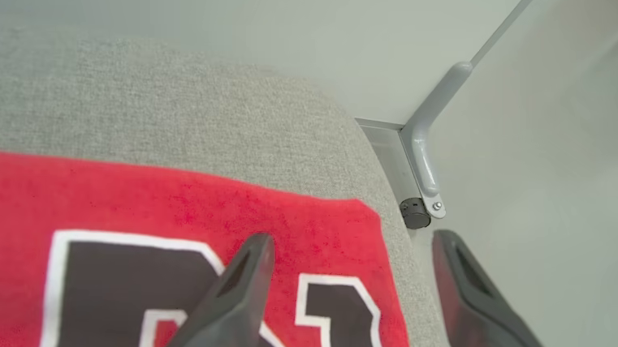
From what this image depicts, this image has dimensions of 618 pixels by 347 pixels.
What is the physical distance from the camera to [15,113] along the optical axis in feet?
0.651

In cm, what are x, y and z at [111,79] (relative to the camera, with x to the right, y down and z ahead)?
(-11.1, -5.3, 23.9)

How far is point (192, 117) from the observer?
246 millimetres

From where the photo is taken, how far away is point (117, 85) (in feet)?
0.780

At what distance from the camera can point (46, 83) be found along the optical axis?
0.714 feet

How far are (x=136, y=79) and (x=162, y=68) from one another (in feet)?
0.073

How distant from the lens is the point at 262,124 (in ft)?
0.885

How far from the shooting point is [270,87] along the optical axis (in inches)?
12.05

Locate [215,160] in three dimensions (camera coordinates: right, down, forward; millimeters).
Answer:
(-51, -6, 229)

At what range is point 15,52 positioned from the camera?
0.224 metres

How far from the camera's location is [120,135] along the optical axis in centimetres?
21.4

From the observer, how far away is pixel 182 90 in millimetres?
259

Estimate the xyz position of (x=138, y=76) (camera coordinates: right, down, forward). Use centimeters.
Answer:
(-10.0, -5.7, 25.0)

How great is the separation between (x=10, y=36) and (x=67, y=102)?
56 mm
